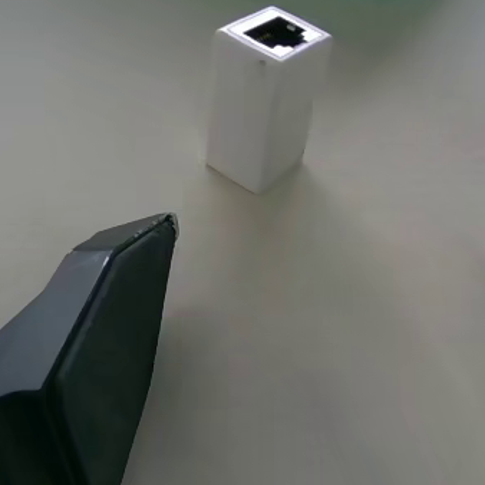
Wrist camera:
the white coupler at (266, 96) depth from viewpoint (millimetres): 115
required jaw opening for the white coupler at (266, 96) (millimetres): 25
